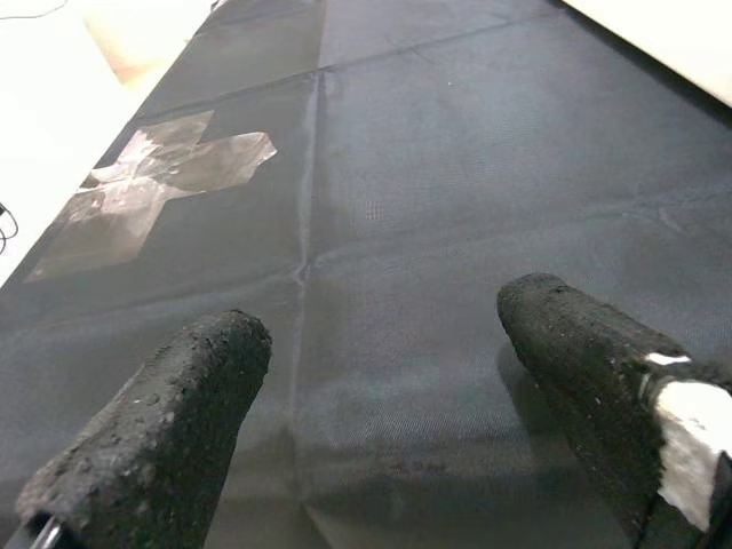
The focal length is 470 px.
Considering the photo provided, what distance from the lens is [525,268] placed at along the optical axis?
15.3 cm

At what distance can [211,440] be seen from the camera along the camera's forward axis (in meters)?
0.071

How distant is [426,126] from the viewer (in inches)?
9.18

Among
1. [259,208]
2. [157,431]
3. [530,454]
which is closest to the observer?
[157,431]

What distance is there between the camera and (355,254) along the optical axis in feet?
0.586

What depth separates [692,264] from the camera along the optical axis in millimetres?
138

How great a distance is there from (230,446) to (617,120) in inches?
7.82

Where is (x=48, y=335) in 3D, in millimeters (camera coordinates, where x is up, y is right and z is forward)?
(-25, -133, 191)

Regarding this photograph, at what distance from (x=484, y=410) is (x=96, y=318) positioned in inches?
6.28

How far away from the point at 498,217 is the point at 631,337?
11.2cm

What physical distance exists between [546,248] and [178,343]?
0.122 m

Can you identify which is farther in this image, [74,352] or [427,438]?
[74,352]

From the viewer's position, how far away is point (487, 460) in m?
0.115

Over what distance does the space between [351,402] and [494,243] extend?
7.5 cm

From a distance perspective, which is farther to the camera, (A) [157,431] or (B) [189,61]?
(B) [189,61]

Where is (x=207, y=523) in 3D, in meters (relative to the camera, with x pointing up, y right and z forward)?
(-0.038, -0.025, 0.071)

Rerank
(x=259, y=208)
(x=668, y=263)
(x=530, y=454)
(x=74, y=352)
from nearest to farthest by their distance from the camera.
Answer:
1. (x=530, y=454)
2. (x=668, y=263)
3. (x=74, y=352)
4. (x=259, y=208)

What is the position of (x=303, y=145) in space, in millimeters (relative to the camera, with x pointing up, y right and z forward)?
(69, -36, 252)

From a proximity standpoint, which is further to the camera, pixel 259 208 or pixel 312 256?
pixel 259 208

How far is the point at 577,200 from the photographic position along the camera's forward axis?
17.0 cm

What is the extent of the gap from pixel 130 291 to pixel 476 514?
0.164 meters

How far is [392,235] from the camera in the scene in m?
0.181

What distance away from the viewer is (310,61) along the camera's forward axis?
1.126 ft
